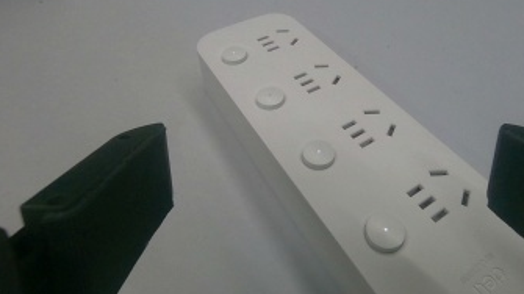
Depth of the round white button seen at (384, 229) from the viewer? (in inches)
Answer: around 4.7 in
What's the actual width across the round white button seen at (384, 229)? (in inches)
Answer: around 0.5 in
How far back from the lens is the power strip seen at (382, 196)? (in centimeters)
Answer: around 13.1 cm
